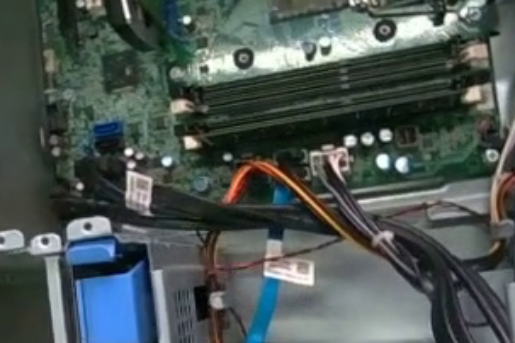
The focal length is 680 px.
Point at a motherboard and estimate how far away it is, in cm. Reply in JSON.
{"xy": [249, 4], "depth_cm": 37.2}
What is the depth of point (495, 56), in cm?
34.5
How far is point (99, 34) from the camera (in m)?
0.40
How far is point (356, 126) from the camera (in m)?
0.35
